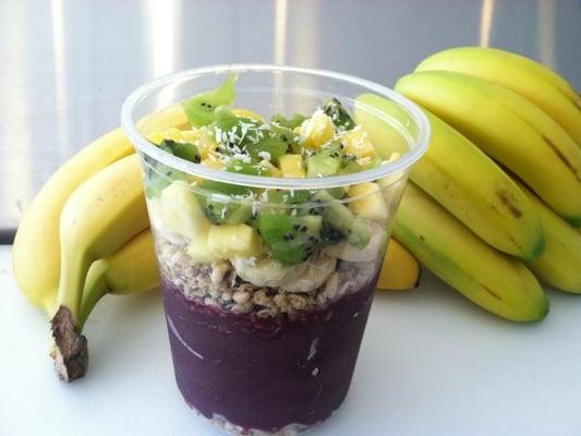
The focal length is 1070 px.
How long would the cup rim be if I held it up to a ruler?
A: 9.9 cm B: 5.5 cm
A
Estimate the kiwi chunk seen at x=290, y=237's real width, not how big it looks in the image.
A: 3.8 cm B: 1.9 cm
B
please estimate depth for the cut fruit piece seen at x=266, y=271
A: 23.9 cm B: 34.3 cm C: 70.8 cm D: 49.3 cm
B
